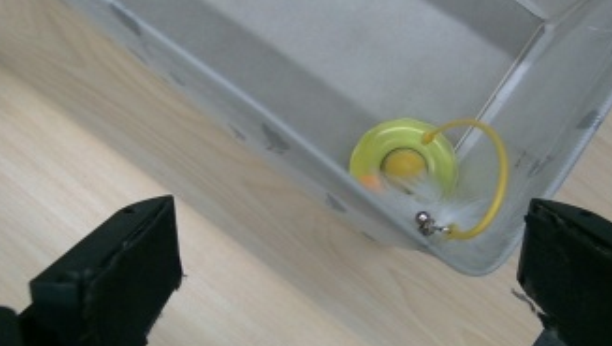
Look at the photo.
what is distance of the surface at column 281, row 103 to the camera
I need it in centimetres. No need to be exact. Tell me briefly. 39 centimetres or so.
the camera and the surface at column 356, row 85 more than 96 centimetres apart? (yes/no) No.
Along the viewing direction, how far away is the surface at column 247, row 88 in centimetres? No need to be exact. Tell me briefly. 39 centimetres, roughly.
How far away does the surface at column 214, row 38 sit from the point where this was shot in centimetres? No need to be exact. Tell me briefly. 40 centimetres, roughly.
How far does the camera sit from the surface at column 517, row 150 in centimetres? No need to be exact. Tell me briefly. About 26 centimetres from the camera.
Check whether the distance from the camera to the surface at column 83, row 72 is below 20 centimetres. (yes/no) No.
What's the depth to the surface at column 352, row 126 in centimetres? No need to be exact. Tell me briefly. Estimated at 38 centimetres.
